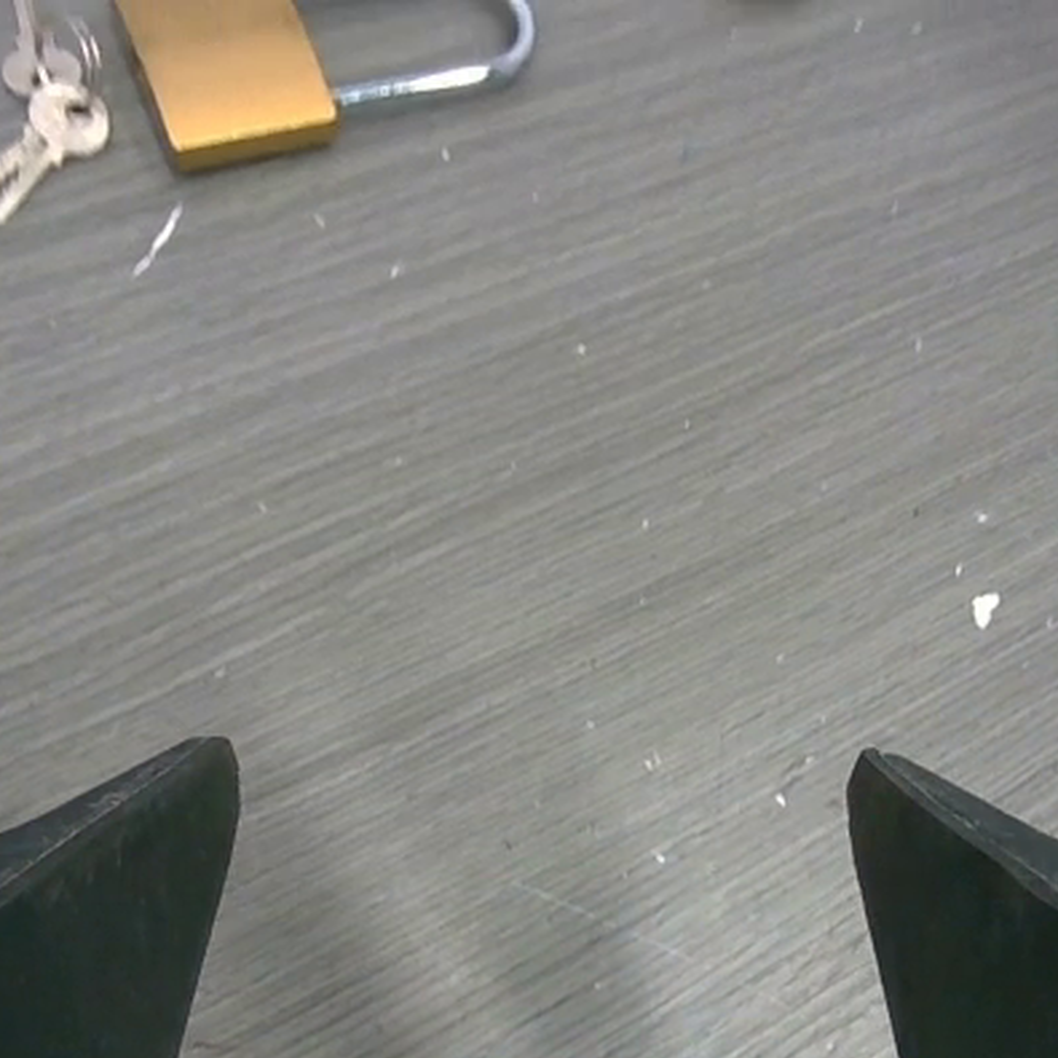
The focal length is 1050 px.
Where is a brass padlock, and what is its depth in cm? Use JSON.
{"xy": [237, 87], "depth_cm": 27.2}
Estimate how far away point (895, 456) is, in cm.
29.6
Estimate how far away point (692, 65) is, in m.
0.324
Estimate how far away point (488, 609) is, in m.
0.260
